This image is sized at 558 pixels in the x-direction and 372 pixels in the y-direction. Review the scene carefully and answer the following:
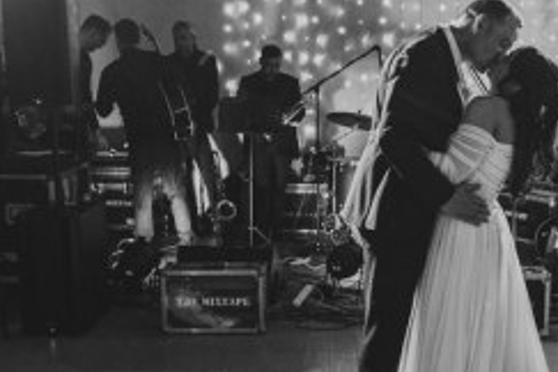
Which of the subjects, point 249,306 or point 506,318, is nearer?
point 506,318

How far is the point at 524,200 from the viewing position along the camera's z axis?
633cm

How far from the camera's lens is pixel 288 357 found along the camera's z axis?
470 centimetres

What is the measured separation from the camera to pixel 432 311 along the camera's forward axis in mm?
2864

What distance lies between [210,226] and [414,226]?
13.5ft

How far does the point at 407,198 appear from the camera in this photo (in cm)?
284

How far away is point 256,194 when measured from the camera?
7.23m

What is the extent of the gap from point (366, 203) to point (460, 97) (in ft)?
1.50

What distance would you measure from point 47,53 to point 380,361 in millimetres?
3120

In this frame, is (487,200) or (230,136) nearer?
(487,200)

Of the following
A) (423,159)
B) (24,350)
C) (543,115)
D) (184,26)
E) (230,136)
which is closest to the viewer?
(423,159)

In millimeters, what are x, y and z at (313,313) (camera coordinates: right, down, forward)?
(209, 757, 5439)

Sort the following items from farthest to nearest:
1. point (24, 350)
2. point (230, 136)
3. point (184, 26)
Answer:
1. point (230, 136)
2. point (184, 26)
3. point (24, 350)

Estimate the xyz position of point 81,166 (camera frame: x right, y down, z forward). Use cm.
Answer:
(-134, -13, 671)

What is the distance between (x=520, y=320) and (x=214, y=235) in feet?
13.4

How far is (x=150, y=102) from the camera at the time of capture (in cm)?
612

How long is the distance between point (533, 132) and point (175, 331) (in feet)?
8.98

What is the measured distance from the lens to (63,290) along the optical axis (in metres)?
5.15

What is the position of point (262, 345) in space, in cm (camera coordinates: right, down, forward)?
(-8, 85, 492)

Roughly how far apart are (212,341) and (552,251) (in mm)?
2260

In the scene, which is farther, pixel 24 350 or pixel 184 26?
pixel 184 26

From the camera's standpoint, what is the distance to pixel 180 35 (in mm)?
6641

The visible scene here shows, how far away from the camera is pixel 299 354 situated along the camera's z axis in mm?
4726
